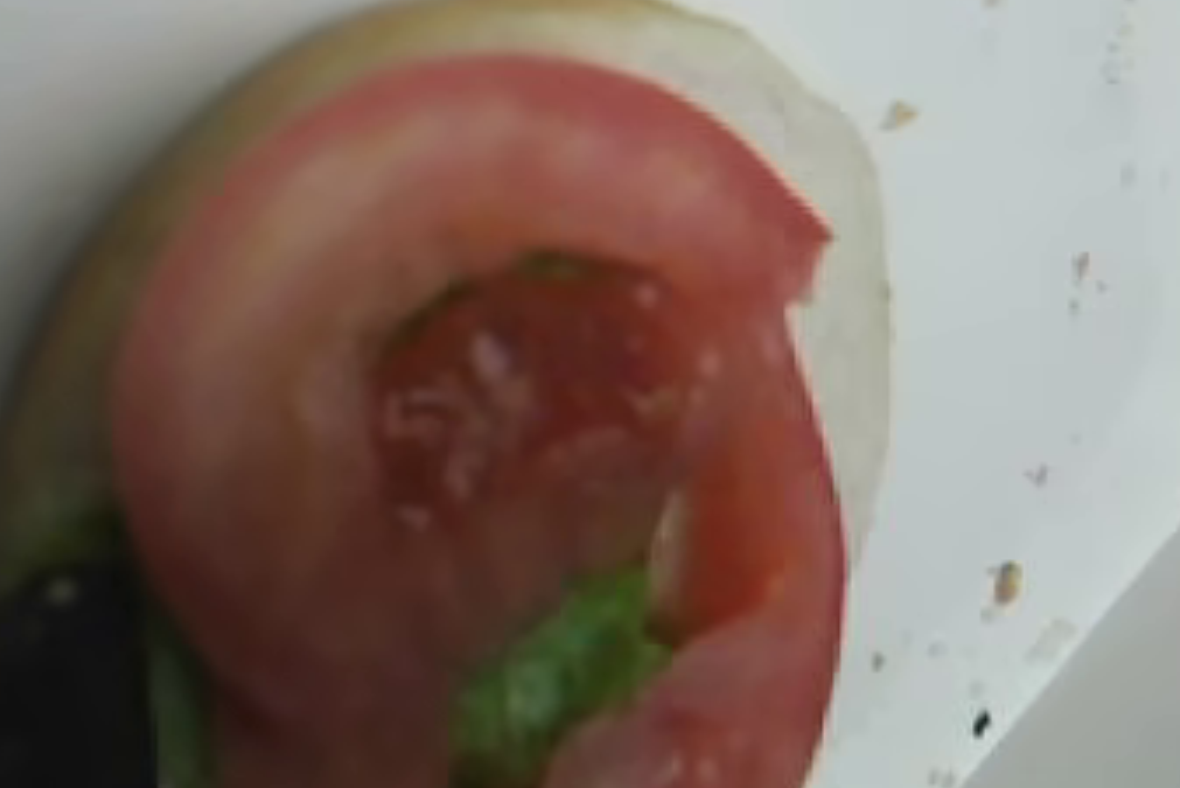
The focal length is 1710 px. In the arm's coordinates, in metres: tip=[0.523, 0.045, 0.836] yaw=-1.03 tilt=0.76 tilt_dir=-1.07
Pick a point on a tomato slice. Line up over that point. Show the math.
Tomato slice: pixel (456, 365)
Where the gripper would land: (525, 575)
Offset right in the image: about -0.004 m
Offset up in the image: about 0.017 m
Image right, in the arm's axes = (cos(yaw), sin(yaw)) = (cos(-1.03), sin(-1.03)) = (0.515, -0.857)
Image up, in the arm's axes = (-sin(yaw), cos(yaw)) = (0.857, 0.515)
Move = offset right * image right + offset up * image up = -0.004 * (0.515, -0.857) + 0.017 * (0.857, 0.515) = (0.013, 0.012) m
Goal = tip + move = (0.523, 0.045) + (0.013, 0.012) = (0.536, 0.057) m
Length of the move = sqrt(0.013^2 + 0.012^2) = 0.018 m
Already lined up (within 0.02 m)? 0.018 < 0.02, so yes
